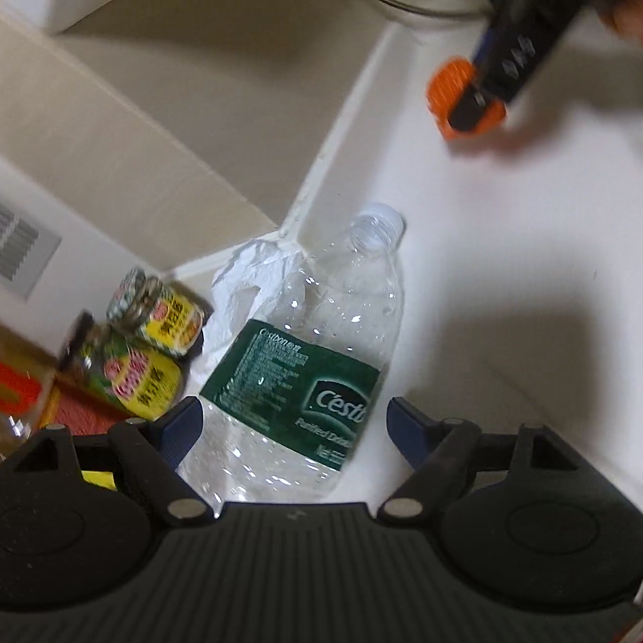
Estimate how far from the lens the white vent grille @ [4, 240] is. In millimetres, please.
295 mm.
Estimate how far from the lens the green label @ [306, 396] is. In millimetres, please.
180 mm.
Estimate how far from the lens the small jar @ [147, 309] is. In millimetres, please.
331 mm.
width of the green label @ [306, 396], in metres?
Something like 0.052 m.
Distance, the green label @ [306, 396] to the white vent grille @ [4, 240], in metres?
Around 0.353 m.
